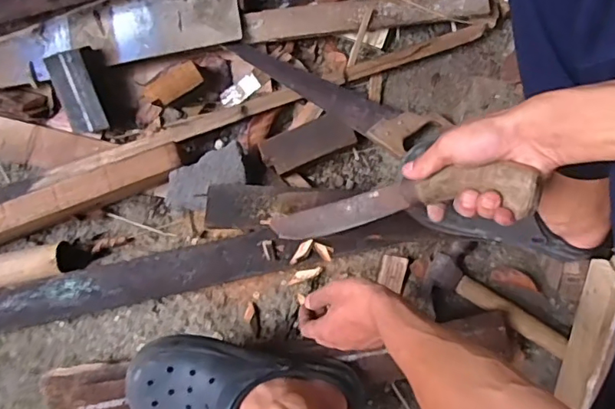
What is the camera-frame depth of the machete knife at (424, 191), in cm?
53.1
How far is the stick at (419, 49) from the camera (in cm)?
83.2
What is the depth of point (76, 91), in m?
0.74
